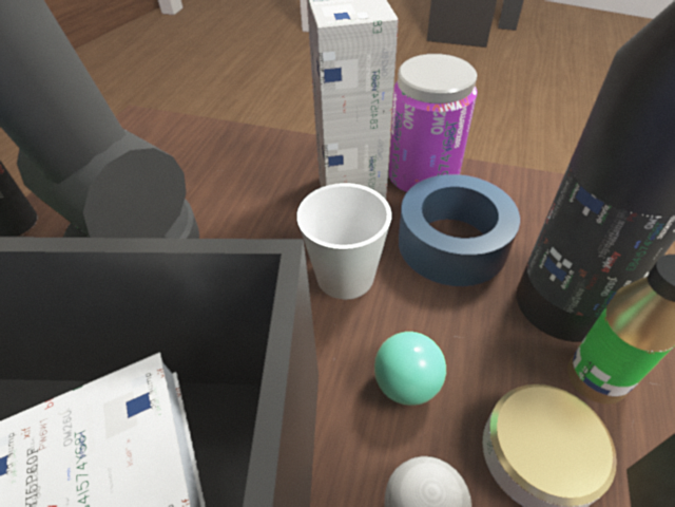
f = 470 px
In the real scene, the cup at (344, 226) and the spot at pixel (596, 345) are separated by 9.5 inches, point to point.
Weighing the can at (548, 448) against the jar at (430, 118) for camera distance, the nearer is the can.
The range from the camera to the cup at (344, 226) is 18.5 inches.
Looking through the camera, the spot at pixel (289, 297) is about 9.9 inches away.
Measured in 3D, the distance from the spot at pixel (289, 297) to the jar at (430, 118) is 11.8 inches.
